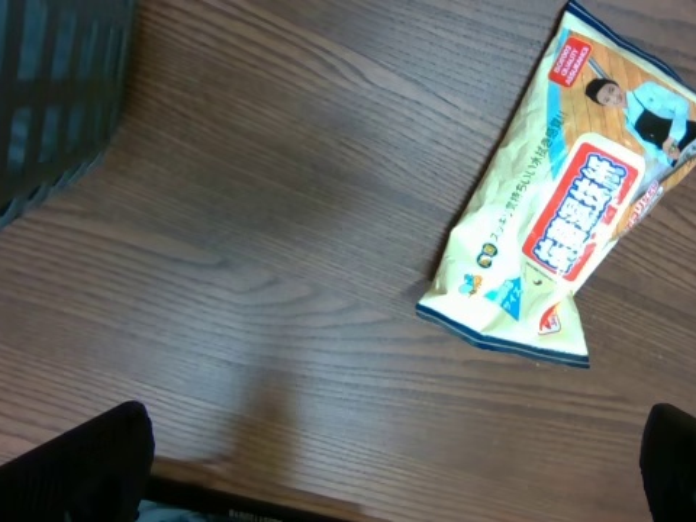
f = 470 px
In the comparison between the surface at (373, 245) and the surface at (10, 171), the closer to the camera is the surface at (10, 171).
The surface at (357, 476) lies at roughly 41.1 centimeters from the camera.
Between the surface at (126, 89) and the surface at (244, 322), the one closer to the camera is the surface at (126, 89).
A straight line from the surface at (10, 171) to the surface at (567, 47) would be 30.8 centimeters long.
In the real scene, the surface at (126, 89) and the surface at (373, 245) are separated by 18.6 centimeters, point to point.
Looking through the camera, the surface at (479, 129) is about 31.9 centimeters away.
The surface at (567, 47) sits 29.5 centimeters from the camera.
